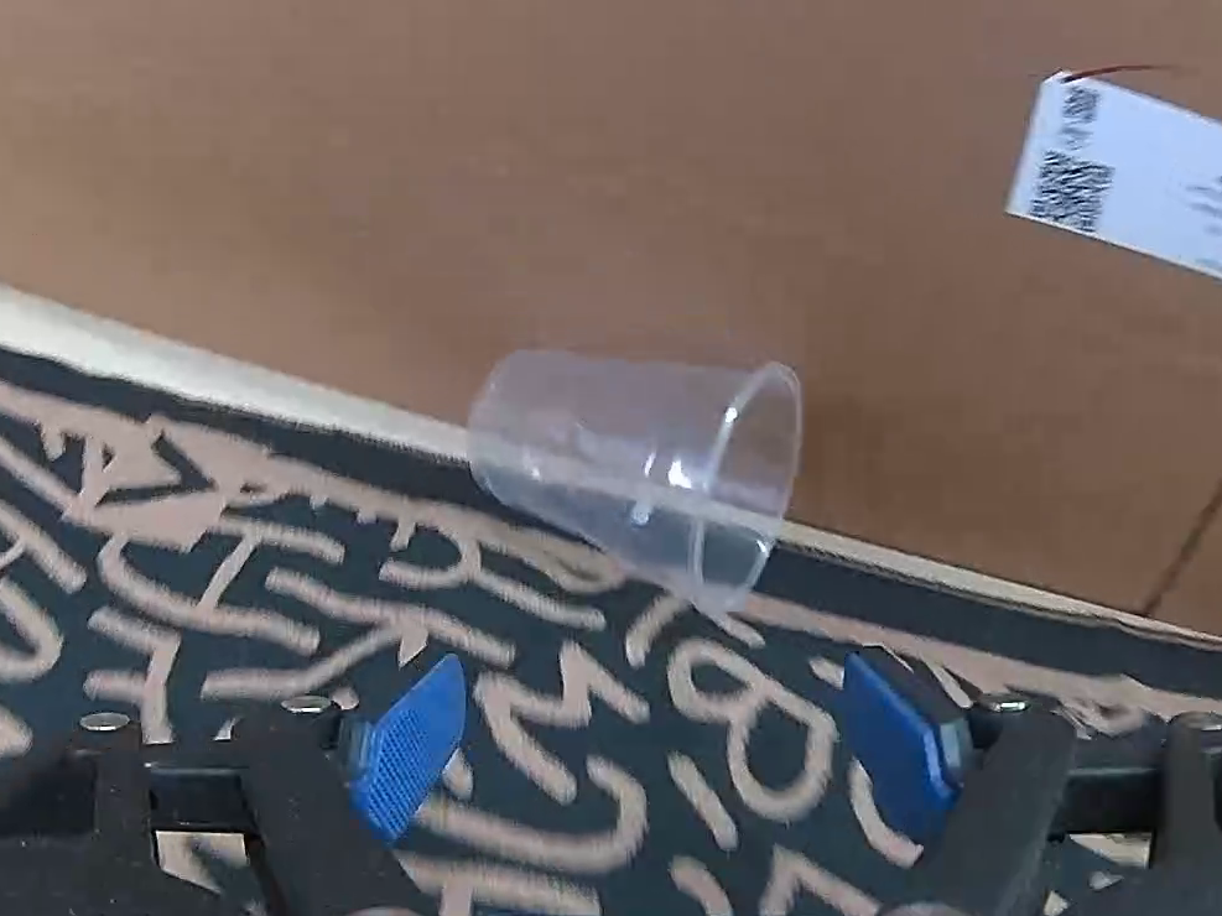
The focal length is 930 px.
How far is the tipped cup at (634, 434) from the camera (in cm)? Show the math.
Physical size ≈ 5.4 cm
Edge pixels: (627, 565), (639, 361)
Size in the image = √((639 − 627)² + (565 − 361)²) = 204 px
Distance = focal length × physical size / size in the image = 930 × 5.4 / 204 = 24.6 cm
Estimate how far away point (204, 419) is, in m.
0.268
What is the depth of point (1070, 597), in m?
0.268
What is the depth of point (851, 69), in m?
0.199
